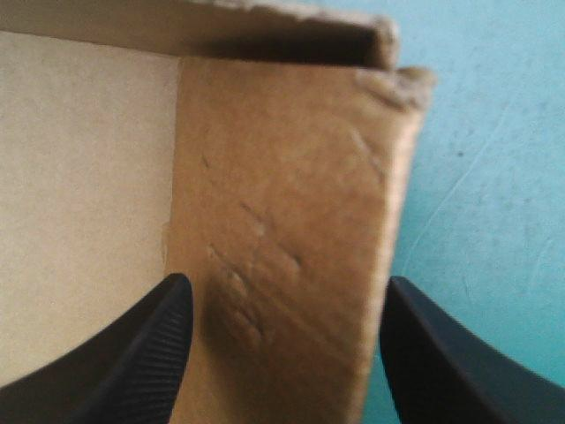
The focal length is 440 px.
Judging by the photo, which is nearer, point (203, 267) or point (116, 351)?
point (116, 351)

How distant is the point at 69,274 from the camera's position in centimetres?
18.7

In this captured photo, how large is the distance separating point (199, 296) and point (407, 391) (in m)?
0.065

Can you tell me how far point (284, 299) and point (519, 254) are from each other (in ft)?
0.392

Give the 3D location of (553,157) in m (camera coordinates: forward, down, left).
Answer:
(0.162, -0.012, -0.100)

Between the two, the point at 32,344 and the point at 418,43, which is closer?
the point at 418,43

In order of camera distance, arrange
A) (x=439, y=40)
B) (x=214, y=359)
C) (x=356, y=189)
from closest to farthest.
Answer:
(x=356, y=189) → (x=214, y=359) → (x=439, y=40)

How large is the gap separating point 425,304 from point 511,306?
0.313 ft

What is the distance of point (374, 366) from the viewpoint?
18.5 cm

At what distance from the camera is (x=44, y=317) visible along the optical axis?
0.636 feet

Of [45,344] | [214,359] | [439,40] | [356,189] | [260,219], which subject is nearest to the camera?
[356,189]

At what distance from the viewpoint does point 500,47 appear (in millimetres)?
157

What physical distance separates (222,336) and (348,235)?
6.1cm

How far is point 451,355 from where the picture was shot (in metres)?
0.081

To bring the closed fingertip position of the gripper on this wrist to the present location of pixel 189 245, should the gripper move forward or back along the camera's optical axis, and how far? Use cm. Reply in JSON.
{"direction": "forward", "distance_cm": 2.5}

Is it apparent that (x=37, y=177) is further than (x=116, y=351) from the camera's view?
Yes

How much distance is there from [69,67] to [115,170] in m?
0.042

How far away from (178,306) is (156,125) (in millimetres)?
86

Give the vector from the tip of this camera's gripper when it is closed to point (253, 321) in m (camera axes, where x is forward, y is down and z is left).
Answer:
(-0.018, -0.001, 0.008)

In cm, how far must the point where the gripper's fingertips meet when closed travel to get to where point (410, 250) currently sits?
7.2

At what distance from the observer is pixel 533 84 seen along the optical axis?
6.21 inches

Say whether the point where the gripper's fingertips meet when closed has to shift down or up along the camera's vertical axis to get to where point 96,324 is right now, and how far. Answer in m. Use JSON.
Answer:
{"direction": "down", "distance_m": 0.027}

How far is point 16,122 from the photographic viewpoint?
0.173 meters

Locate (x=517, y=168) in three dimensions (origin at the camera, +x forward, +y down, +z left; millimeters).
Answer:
(164, -9, -88)

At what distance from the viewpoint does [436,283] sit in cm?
17.5

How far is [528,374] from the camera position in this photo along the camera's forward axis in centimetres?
7.5

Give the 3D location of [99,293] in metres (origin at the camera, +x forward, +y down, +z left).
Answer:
(0.190, 0.044, 0.079)
